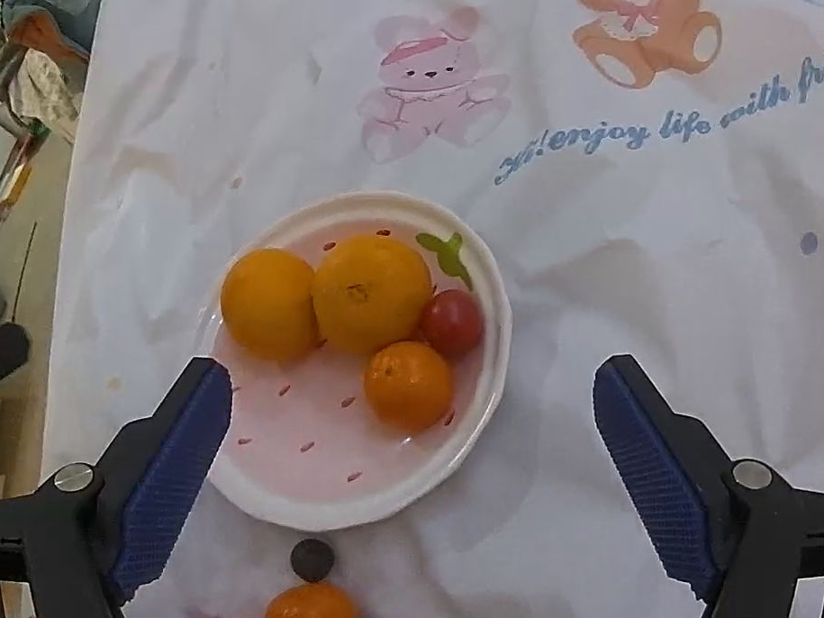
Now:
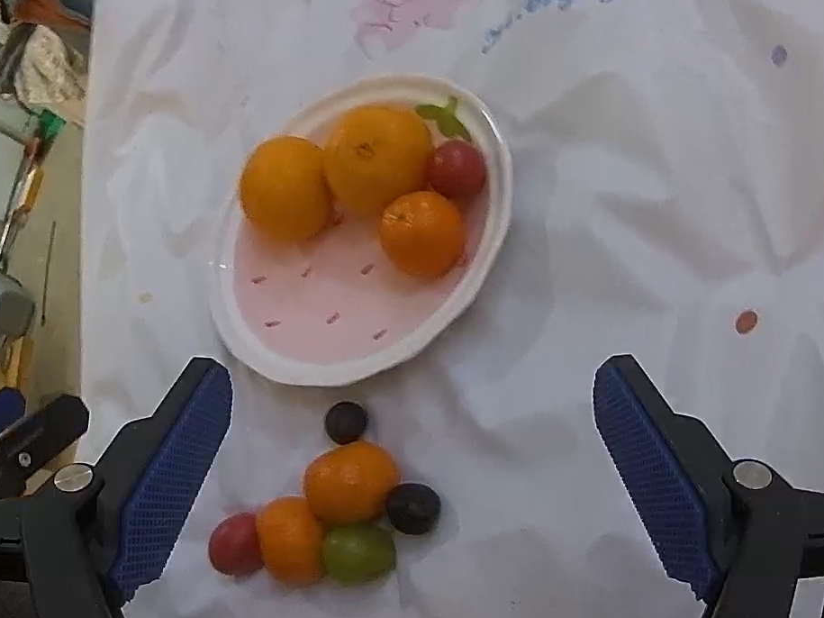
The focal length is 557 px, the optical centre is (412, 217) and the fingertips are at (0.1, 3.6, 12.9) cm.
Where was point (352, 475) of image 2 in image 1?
[314, 616]
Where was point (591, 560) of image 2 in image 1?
out of view
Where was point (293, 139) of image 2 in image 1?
[284, 253]
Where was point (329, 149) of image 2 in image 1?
[320, 278]
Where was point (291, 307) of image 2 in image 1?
[265, 426]
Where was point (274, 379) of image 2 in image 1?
[240, 507]
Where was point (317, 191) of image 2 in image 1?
[303, 320]
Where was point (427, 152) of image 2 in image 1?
[424, 299]
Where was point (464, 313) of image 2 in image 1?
[443, 481]
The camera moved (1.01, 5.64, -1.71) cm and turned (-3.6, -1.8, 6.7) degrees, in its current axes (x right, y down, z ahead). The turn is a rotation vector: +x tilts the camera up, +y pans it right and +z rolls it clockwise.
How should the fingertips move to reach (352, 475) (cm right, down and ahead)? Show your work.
In image 1: (314, 616)
Lens distortion: too large to triangulate
Estimated depth ≈ 22.5 cm
Right of the camera ≈ -2.7 cm
Down from the camera ≈ 11.3 cm
From the fingertips = (right, down, depth) − fingertips = (-2.7, 11.3, 22.5) − (0.1, 3.6, 12.9) = (-2.8, 7.7, 9.6) cm
If I closed now, would that point be between the fingertips? no
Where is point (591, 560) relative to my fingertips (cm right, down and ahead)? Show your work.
In image 1: out of view, so can't triangulate
Estimated depth ≈ 16.4 cm
Right of the camera ≈ 6.4 cm
Down from the camera ≈ 12.2 cm
From the fingertips = (right, down, depth) − fingertips = (6.4, 12.2, 16.4) − (0.1, 3.6, 12.9) = (6.3, 8.6, 3.5) cm
If I closed now, would that point be between the fingertips? no
